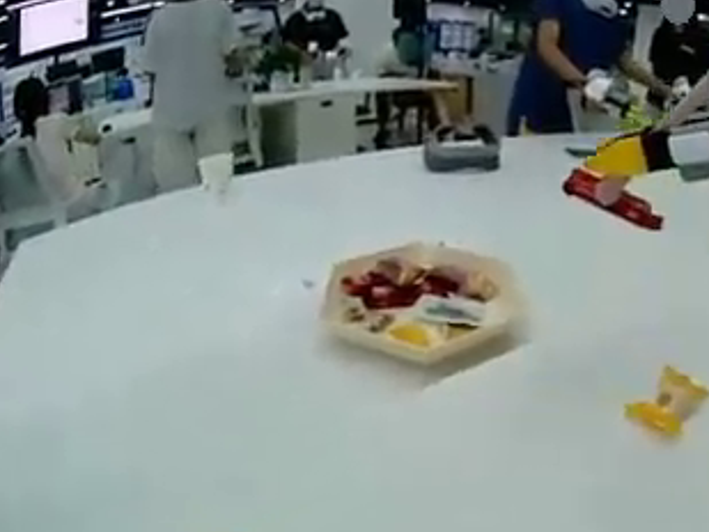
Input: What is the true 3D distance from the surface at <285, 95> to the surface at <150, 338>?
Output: ~2.61m
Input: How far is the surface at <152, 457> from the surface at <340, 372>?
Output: ~0.18m
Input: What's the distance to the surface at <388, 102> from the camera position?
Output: ~3.94m
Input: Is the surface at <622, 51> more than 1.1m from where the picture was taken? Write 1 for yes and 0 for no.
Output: 1
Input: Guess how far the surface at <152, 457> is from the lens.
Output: ~0.35m
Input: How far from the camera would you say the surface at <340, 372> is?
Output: ~0.43m
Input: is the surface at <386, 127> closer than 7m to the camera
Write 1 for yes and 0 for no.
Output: 1
